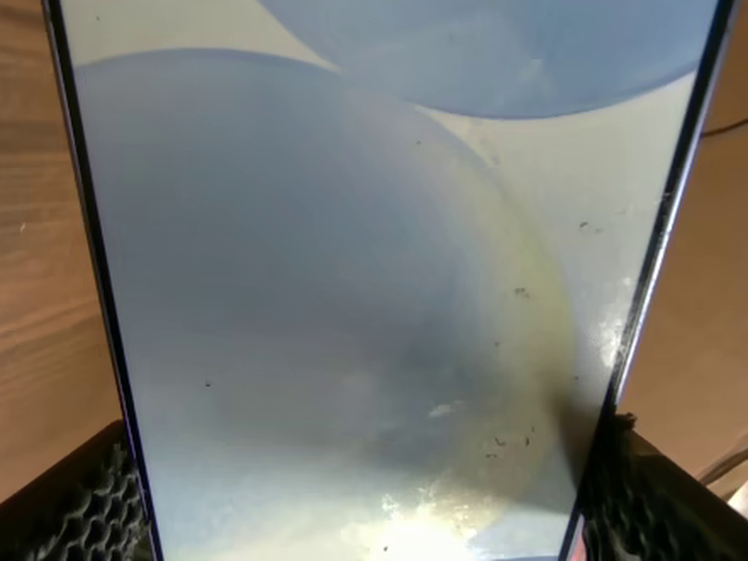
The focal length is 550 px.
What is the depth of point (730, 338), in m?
0.735
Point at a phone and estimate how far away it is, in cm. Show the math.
Pixel: (384, 127)
Edge pixels: (94, 255), (660, 255)
Size in pixels = 660 - 94 = 566 px
Physical size ≈ 7.6 cm
Distance from the camera = focal length * physical size / size in pixels = 550 * 7.6 / 566 = 7.4 cm
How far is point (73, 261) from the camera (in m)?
0.225
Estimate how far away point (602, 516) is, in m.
0.088
